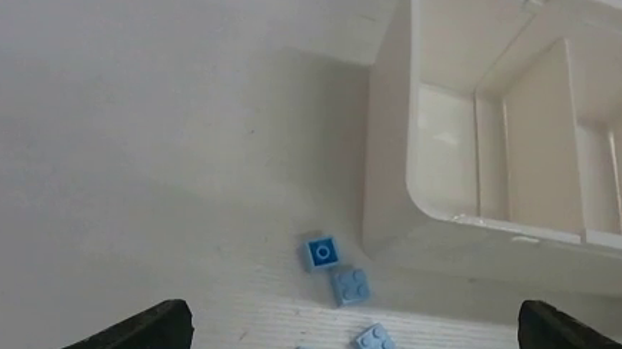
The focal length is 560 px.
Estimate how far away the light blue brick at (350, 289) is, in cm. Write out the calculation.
True size ≈ 1.7 cm
Endpoints: (346, 269), (354, 303)
Apparent size = √((354 - 346)² + (303 - 269)²) = 35 px
Depth = focal length · true size / apparent size = 560 · 1.7 / 35 = 27.2 cm
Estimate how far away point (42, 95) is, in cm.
26.4
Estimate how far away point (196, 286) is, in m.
0.266
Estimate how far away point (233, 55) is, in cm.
30.7
